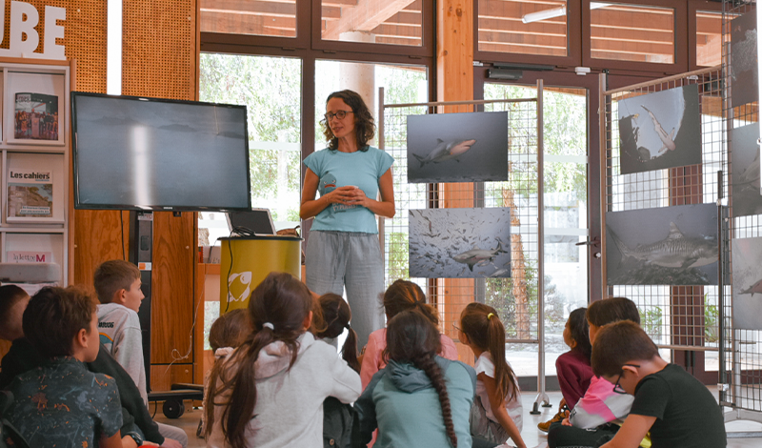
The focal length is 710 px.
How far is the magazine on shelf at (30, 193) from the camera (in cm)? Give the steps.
Endpoints: (29, 169), (29, 217)
Real span ≈ 26.1 cm
Apparent span = 217 - 169 = 48 px
Depth = focal length · real span / apparent span = 710 · 26.1 / 48 = 386.1 cm
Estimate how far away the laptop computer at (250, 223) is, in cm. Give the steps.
Endpoints: (227, 221), (273, 221)
Real span ≈ 28.5 cm
Apparent span = 273 - 227 = 46 px
Depth = focal length · real span / apparent span = 710 · 28.5 / 46 = 439.9 cm
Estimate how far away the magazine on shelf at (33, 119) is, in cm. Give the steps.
Endpoints: (36, 93), (36, 139)
Real span ≈ 24.8 cm
Apparent span = 139 - 93 = 46 px
Depth = focal length · real span / apparent span = 710 · 24.8 / 46 = 382.8 cm
